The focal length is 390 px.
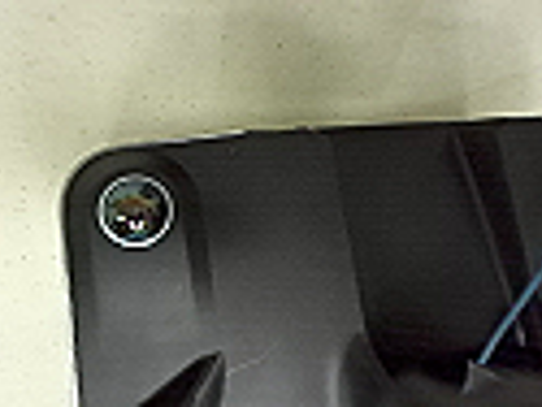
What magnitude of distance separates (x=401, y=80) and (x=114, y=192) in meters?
0.595

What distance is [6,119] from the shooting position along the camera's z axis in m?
0.538

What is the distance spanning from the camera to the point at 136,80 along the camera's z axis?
58.6 cm

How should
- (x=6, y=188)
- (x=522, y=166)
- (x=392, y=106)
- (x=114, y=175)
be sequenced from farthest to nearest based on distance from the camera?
(x=392, y=106) → (x=6, y=188) → (x=522, y=166) → (x=114, y=175)

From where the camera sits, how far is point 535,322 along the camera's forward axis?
385mm

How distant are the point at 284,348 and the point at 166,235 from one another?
5.06 inches

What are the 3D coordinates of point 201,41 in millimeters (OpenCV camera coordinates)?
(-108, -254, 618)

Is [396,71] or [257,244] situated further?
[396,71]

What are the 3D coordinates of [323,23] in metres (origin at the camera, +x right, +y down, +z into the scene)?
(0.090, -0.312, 0.679)

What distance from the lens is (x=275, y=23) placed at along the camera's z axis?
0.655m

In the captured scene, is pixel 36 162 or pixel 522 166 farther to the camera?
pixel 36 162

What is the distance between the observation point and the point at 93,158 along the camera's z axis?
0.974 ft

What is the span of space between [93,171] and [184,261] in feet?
0.313

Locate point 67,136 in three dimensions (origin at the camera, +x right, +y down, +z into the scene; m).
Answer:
(-0.283, -0.094, 0.556)

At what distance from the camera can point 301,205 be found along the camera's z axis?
33.7 centimetres

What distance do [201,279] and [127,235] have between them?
0.064 m

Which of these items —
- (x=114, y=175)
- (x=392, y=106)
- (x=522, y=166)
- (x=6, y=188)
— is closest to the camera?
(x=114, y=175)

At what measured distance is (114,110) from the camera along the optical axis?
0.575 m

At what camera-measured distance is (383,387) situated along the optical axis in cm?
27.6

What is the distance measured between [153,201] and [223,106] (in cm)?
35.8

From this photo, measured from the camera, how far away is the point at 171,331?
0.300 metres

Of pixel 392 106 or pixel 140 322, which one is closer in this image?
pixel 140 322

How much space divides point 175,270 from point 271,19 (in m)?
0.504
